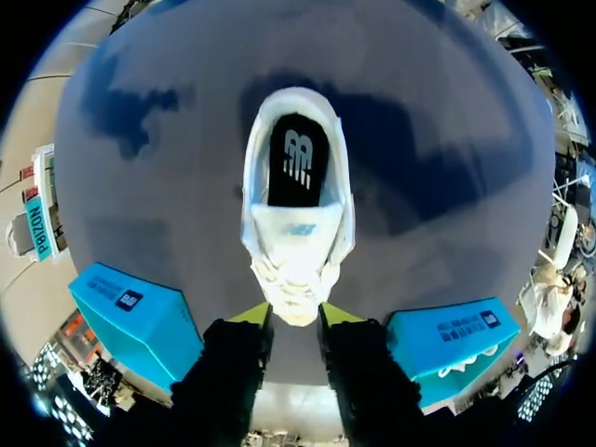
(1) What depth would a depth sensor at the camera report for point (435, 209)? [centimetres]
Solution: 23.9 cm.
(2) Work out how far point (180, 348) is from point (290, 300). [centimetres]
Solution: 30.3 cm.
(3) Please report the distance between the lens and point (383, 321). [centimetres]
Solution: 32.2 cm.
(4) Estimate how far from the lens point (290, 300) is. [centimetres]
Solution: 18.7 cm.
(5) What is the direct line distance between point (383, 321) and point (333, 328)? [centimetres]
Solution: 30.8 cm.
(6) How much larger is the depth of point (180, 348) than that of point (333, 328)? [centimetres]
Solution: 20.5 cm.
